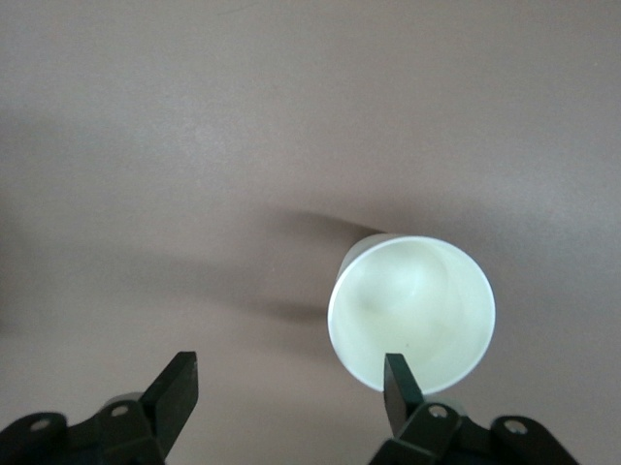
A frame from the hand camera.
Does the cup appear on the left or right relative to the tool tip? Right, as far as I can tell.
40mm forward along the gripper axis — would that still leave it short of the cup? Yes.
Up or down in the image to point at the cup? It's up.
